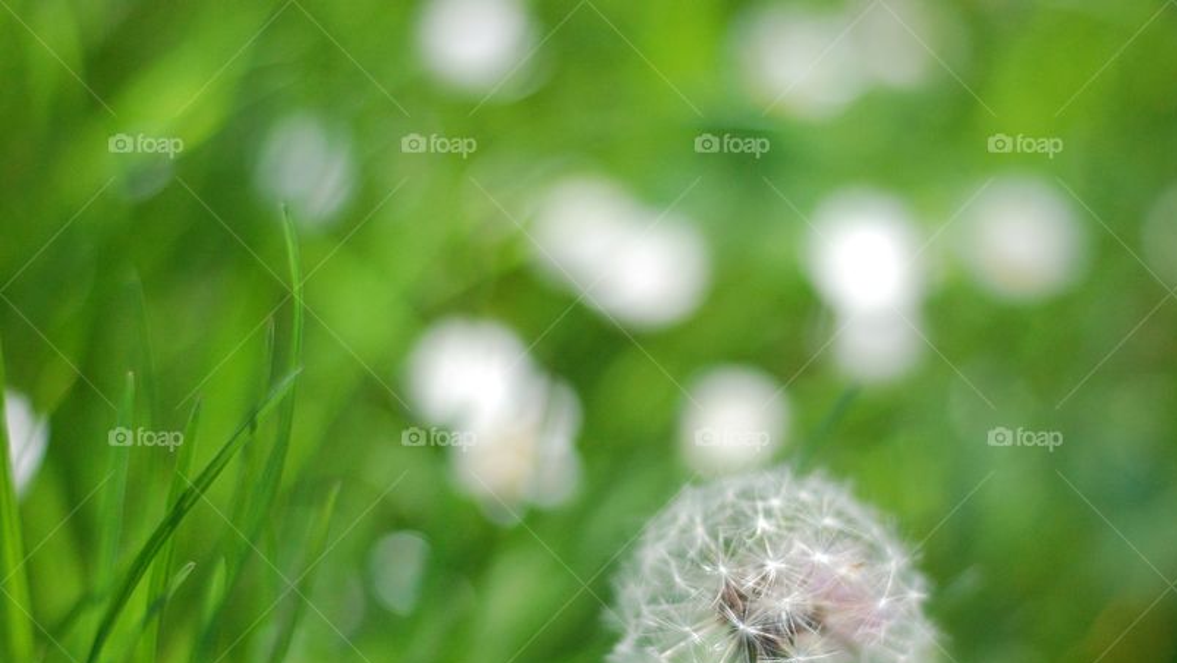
1. how far apart the white dandelion puff at (773, 612) and the surface at (846, 654)
The distance from the white dandelion puff at (773, 612) to the surface at (846, 654) is 1.2 cm.
2. Estimate the camera's range to the white dandelion puff at (773, 612).
The camera's distance to the white dandelion puff at (773, 612) comes out to 23.3 cm.
3. whether the surface at (1057, 583) is farther from the viewer than the surface at (846, 654)
Answer yes or no.
Yes
